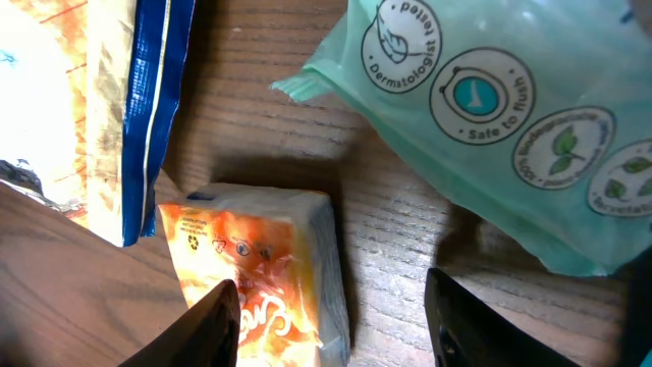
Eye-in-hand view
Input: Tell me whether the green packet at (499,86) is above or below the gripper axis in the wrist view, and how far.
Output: 6.4 cm up.
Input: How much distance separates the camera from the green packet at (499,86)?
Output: 4.7 cm.
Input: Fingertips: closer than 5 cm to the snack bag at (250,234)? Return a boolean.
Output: True
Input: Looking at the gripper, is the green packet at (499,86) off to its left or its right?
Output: Right.
